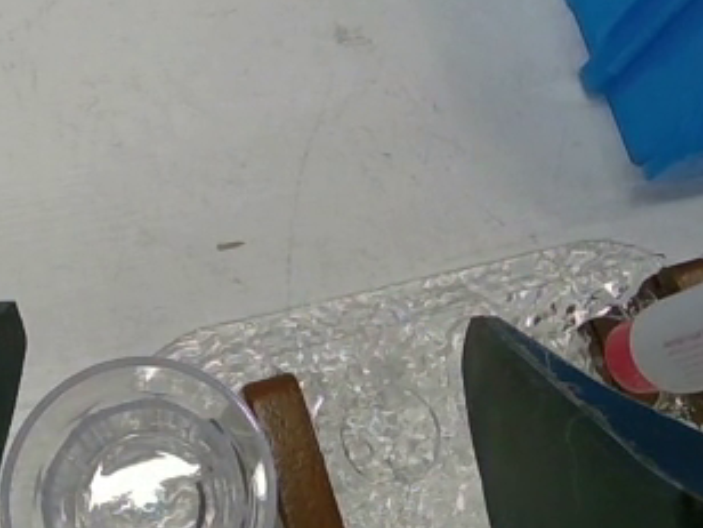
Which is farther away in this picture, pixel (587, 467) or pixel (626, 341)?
pixel (626, 341)
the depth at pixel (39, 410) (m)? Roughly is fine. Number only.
0.27
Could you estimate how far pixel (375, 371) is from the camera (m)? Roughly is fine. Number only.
0.40
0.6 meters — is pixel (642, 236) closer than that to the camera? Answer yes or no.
yes
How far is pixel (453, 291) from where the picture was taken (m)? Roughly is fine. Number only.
0.42
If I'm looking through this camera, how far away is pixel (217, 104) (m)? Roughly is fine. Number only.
0.42
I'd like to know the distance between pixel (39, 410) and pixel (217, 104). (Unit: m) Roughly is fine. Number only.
0.20
